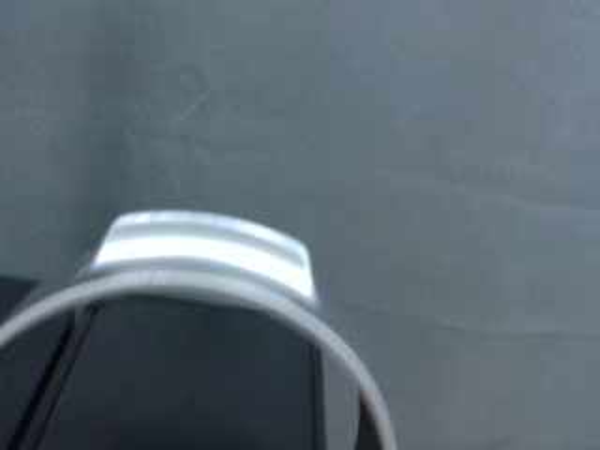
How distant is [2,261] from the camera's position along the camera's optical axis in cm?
44.8

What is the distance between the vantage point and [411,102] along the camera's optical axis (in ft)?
1.421

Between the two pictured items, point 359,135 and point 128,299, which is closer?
point 128,299

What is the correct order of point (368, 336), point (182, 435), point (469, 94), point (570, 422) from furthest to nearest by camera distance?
point (570, 422) > point (368, 336) > point (469, 94) > point (182, 435)

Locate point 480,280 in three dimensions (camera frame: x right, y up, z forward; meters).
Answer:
(0.148, -0.048, 0.498)

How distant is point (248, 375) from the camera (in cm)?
27.0

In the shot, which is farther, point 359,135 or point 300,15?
point 359,135

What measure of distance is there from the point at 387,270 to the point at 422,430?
7.24 inches

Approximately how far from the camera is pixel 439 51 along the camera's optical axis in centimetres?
41.9

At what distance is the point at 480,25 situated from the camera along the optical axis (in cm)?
41.3

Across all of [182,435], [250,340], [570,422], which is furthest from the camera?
[570,422]

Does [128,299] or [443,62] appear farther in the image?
[443,62]

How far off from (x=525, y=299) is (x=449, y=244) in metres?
0.095

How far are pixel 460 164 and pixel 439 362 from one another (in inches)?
7.53

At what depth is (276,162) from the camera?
42.9 cm

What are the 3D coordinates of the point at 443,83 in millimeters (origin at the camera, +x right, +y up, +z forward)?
(100, 105, 429)

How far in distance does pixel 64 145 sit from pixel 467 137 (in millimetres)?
300

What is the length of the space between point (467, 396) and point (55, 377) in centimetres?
41.3

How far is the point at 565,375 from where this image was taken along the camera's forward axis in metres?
0.560

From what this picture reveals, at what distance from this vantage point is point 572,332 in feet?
1.764

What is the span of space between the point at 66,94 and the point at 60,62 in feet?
0.070

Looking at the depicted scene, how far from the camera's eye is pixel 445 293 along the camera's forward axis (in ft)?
1.643

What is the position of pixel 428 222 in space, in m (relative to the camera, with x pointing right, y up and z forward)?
(0.098, 0.002, 0.473)
